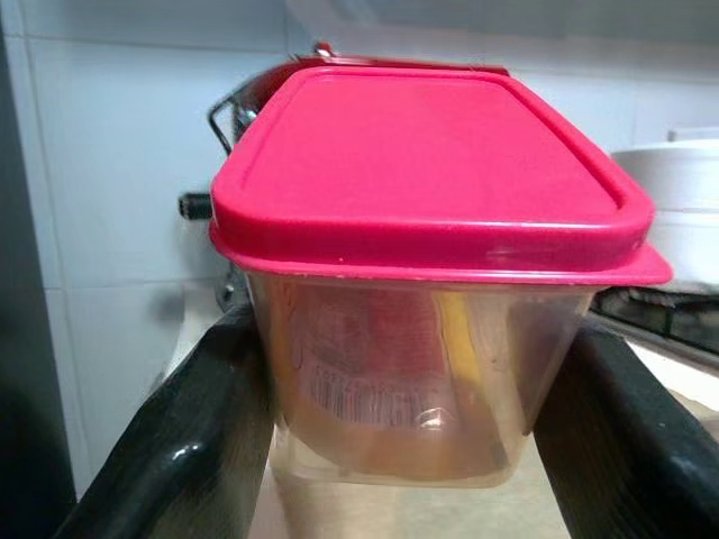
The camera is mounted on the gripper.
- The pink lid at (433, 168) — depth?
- 2.8 inches
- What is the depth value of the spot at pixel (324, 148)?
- 3.0 inches
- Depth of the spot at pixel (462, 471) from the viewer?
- 3.6 inches
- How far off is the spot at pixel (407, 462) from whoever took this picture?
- 3.6 inches
